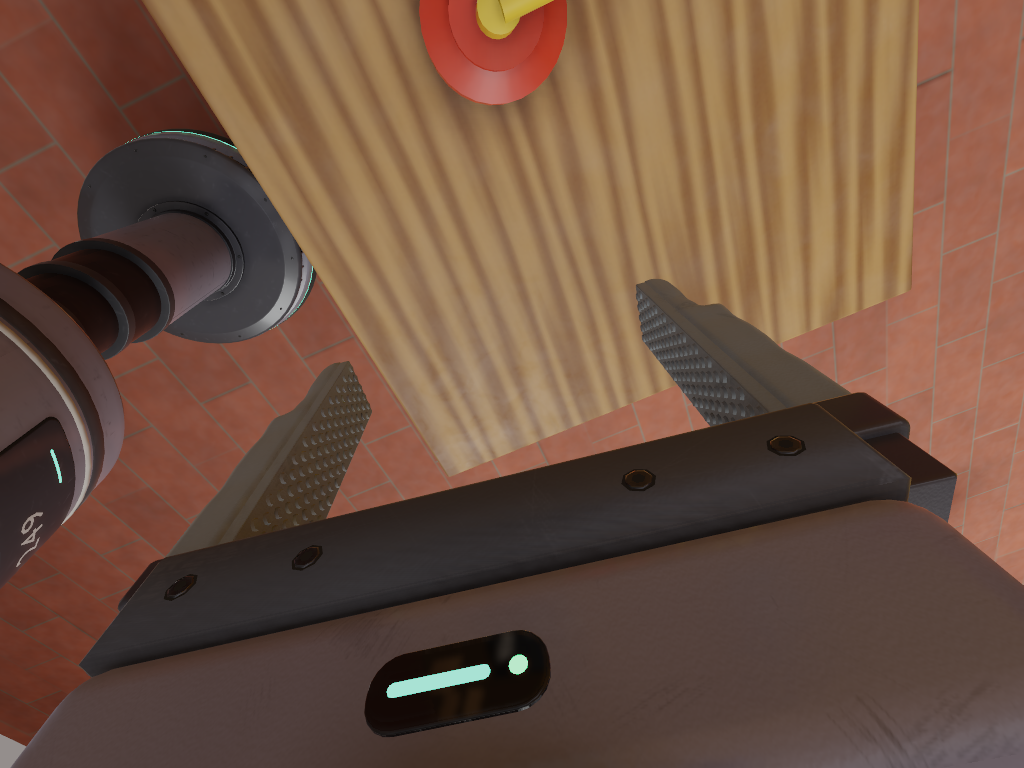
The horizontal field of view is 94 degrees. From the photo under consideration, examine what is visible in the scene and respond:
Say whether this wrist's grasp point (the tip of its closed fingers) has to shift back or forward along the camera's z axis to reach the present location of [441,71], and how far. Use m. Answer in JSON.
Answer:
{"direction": "forward", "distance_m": 0.182}

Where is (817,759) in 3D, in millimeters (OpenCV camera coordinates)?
(23, 29, 36)

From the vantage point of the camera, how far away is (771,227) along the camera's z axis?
503 millimetres

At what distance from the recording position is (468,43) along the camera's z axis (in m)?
0.34

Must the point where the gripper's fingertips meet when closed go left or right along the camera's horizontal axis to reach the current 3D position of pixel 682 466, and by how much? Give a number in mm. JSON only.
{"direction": "right", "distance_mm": 30}

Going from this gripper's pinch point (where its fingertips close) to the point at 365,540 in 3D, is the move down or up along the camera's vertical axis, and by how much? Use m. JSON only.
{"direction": "down", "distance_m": 0.036}

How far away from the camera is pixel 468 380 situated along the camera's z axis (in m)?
0.55

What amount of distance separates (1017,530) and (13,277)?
3319 millimetres

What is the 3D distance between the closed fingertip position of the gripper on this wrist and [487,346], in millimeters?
349

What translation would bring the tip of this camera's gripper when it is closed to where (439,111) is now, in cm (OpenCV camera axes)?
(-5.8, -22.6, 23.4)

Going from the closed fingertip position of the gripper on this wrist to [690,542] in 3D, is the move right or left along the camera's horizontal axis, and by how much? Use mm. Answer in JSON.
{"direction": "right", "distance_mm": 27}

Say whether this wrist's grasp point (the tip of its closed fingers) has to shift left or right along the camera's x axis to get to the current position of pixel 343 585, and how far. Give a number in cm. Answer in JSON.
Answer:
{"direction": "left", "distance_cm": 1.7}

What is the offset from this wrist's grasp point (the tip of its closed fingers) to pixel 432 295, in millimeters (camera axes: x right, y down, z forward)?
(-77, -79, 312)

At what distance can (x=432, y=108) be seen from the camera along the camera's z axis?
417 mm

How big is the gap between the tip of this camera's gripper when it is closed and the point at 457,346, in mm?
349

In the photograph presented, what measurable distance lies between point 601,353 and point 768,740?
52.6cm

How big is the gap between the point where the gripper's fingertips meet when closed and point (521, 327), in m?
0.34

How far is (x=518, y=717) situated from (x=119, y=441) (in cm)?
64.3

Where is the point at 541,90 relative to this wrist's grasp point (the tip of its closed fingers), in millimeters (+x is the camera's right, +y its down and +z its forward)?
(32, -245, 235)

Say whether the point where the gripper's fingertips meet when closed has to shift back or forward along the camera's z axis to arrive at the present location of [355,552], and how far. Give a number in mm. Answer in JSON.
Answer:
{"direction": "back", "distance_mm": 115}
